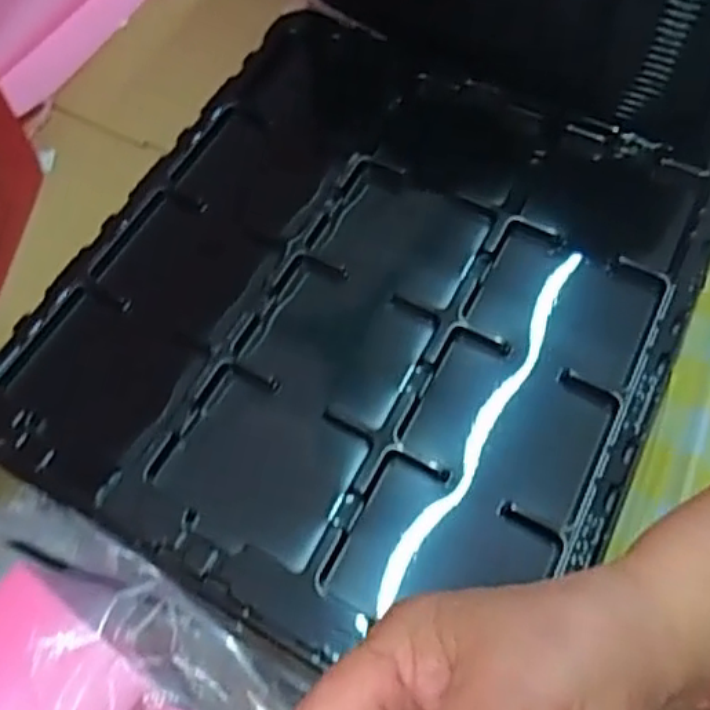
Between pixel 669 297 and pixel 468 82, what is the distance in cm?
19.8

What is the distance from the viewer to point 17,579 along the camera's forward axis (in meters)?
0.413

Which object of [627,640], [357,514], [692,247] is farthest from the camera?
[692,247]

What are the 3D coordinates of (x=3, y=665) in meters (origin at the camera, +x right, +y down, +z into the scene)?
(-0.161, 0.138, 0.390)

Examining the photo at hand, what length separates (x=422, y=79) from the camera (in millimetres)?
541

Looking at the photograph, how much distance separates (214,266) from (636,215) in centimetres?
29.6

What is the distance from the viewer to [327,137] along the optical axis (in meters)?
0.539

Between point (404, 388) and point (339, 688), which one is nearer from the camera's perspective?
point (339, 688)

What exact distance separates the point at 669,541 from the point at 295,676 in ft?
0.706

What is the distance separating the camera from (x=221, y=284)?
1.626 feet

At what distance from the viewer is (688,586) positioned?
0.855ft

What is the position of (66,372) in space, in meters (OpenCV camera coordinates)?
(-0.165, 0.008, 0.463)

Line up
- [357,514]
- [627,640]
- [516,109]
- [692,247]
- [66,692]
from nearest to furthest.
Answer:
[627,640], [66,692], [357,514], [692,247], [516,109]

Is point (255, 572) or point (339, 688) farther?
point (255, 572)

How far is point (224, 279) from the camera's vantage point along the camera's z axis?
0.497 meters

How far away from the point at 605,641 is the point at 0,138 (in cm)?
47.7

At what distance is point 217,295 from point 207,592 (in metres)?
0.169

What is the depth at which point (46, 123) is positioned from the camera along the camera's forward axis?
24.50 inches

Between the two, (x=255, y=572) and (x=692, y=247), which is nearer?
(x=255, y=572)

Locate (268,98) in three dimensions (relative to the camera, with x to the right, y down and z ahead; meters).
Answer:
(-0.060, -0.178, 0.537)

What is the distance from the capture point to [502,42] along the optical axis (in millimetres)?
616

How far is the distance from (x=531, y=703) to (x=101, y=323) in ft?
1.080

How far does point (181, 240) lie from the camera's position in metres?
0.503
